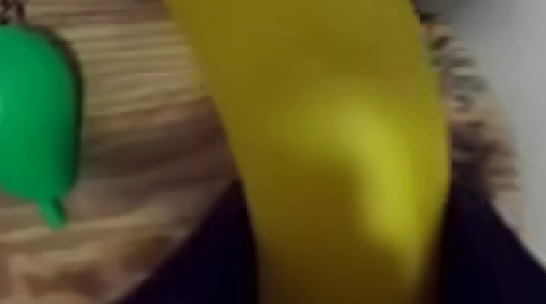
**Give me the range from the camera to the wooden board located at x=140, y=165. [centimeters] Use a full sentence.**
The estimated depth of the wooden board located at x=140, y=165 from the camera is 34.6 centimeters.

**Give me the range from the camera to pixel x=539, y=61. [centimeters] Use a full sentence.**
The estimated depth of pixel x=539, y=61 from the camera is 32.8 centimeters.

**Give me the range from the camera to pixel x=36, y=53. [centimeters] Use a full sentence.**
The estimated depth of pixel x=36, y=53 from the camera is 30.6 centimeters.

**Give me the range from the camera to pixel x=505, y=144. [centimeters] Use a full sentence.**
The estimated depth of pixel x=505, y=144 from the camera is 31.7 centimeters.

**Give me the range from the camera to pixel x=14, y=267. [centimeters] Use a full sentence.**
The estimated depth of pixel x=14, y=267 from the camera is 35.2 centimeters.

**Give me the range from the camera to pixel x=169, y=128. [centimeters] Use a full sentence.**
The estimated depth of pixel x=169, y=128 from the camera is 34.4 centimeters.

